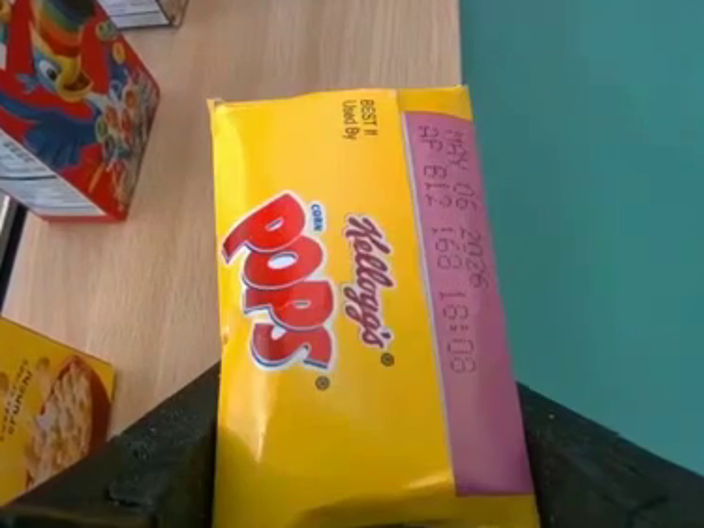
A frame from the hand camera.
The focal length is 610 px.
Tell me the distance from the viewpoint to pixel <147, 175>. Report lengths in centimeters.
26.2 centimeters
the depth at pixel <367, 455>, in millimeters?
75 millimeters
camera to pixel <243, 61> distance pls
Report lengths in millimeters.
279 millimeters
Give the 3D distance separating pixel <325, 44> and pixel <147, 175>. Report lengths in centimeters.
9.9 centimeters
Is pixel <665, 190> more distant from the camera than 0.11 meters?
yes
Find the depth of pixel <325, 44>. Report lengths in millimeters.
274 millimeters
